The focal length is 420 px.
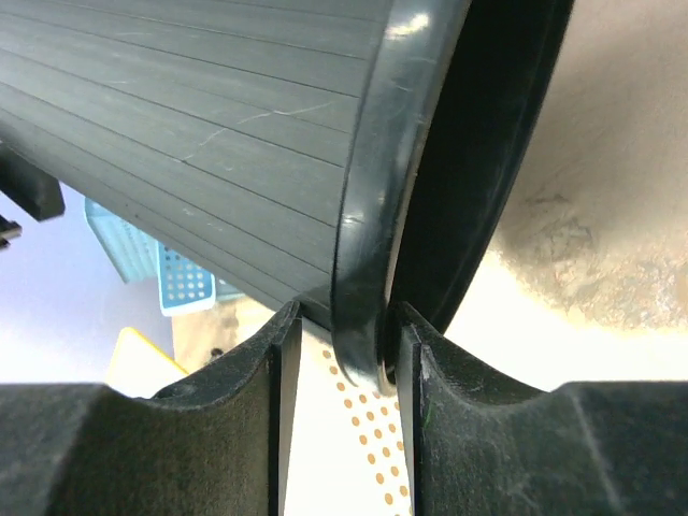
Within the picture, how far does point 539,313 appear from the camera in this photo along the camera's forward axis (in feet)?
0.923

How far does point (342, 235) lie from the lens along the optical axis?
0.106 m

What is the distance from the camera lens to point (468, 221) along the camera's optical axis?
0.693 ft

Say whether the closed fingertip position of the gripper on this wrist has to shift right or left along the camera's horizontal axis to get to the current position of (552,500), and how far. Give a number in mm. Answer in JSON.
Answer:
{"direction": "right", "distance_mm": 19}

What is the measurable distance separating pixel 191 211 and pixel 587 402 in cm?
14.5

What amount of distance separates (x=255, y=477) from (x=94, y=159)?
158mm

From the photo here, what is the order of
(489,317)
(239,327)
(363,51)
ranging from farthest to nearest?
(239,327)
(489,317)
(363,51)

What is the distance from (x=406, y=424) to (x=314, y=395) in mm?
383

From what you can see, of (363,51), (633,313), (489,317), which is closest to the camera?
(363,51)

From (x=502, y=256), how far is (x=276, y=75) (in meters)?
0.231

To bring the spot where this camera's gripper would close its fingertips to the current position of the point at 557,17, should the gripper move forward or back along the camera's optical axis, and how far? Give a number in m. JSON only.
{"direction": "forward", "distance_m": 0.028}

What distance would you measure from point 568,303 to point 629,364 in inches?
1.87

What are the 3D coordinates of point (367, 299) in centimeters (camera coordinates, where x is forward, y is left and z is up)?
(11.3, -0.4, -1.0)

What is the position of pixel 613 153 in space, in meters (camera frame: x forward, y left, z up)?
(0.245, -0.154, 0.065)

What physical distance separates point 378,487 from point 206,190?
0.913ft

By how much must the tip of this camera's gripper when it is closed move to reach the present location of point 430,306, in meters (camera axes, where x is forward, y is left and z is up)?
(0.058, -0.040, -0.005)

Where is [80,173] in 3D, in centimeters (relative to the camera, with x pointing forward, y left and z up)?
(19.0, 12.4, 4.1)

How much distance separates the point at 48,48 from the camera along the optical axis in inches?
6.47

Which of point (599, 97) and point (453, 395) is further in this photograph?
point (599, 97)

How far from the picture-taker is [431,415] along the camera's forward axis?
0.076 meters

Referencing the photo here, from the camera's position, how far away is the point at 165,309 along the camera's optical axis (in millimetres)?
576

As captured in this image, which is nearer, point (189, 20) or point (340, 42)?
point (340, 42)

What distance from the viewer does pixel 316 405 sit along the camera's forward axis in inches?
18.38

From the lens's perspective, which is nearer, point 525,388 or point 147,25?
point 525,388

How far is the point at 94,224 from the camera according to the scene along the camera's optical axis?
58.5 cm

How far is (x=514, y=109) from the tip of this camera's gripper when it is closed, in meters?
0.126

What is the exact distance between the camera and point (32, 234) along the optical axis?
770 mm
